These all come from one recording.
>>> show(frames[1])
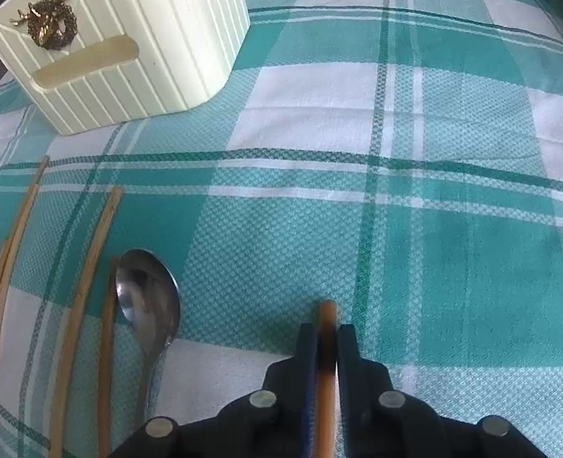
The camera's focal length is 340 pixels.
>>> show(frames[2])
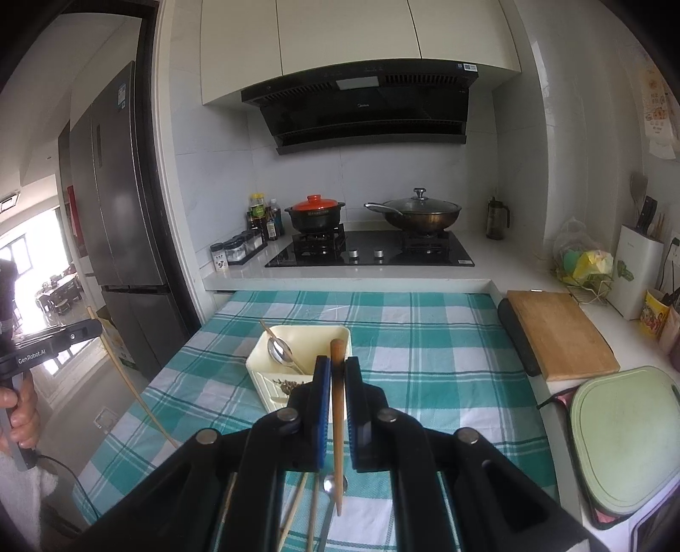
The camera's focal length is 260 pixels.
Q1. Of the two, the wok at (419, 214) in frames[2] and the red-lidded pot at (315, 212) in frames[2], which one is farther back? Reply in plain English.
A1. The red-lidded pot is further away.

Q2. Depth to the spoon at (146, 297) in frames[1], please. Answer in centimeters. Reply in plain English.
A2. 12.8cm, roughly.

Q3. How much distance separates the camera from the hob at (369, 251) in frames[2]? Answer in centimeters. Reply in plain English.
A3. That's 97.4cm.

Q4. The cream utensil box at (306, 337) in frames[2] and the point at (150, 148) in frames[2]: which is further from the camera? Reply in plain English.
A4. That would be the point at (150, 148) in frames[2].

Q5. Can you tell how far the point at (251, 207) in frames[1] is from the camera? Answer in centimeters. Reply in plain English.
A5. Maybe 16.0cm.

